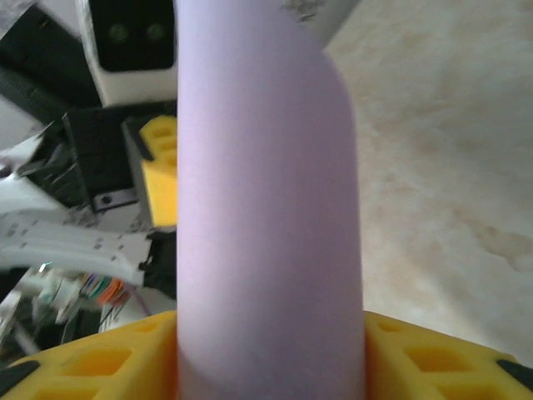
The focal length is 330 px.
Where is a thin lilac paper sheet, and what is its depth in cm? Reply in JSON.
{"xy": [271, 303], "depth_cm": 6.7}
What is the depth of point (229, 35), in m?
0.073
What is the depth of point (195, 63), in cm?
7.7
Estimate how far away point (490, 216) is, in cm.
29.0
